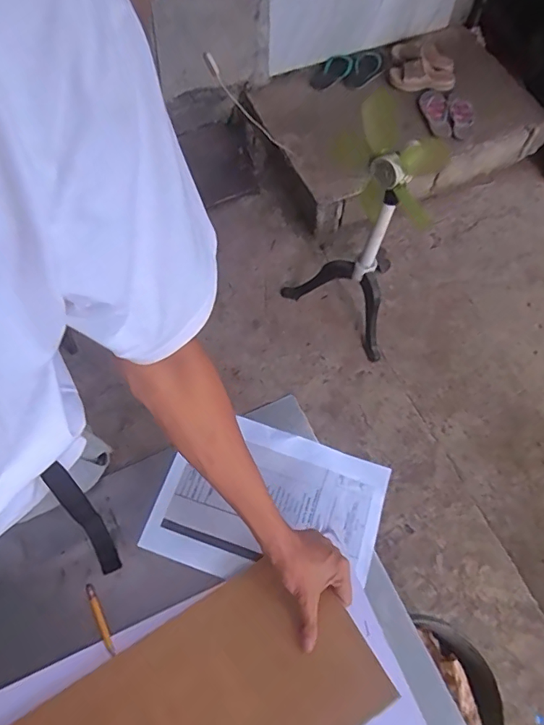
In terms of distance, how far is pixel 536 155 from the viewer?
1.91 m

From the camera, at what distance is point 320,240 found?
1.72 metres

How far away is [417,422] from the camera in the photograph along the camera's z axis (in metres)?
1.49

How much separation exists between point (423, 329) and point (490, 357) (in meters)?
0.24

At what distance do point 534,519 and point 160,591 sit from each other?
121.1 centimetres

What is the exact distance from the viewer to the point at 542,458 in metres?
1.45

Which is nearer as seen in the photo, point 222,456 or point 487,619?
point 222,456

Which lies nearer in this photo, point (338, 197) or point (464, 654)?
point (464, 654)

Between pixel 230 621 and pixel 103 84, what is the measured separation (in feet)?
1.83

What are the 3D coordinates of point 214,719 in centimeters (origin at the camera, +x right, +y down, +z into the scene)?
(-6.4, 39.5, 52.7)

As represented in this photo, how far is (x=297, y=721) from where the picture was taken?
49.7 centimetres

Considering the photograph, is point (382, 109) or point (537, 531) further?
point (537, 531)

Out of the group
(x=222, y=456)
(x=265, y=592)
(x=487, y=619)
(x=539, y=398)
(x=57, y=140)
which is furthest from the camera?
(x=539, y=398)

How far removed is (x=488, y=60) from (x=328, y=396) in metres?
1.64

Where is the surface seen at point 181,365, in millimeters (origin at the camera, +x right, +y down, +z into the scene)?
(-82, 3, 433)

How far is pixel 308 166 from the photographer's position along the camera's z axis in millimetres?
1710

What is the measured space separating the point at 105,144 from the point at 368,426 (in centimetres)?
133.3

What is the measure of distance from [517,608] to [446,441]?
1.559ft

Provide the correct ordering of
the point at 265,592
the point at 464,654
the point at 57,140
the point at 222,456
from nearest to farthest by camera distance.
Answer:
the point at 57,140 → the point at 222,456 → the point at 265,592 → the point at 464,654

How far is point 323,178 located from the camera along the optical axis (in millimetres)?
1662

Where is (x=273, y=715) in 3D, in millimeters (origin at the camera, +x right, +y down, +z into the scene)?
(1, 377, 510)

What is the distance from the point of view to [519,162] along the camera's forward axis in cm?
198.7

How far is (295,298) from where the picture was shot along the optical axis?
1.65m
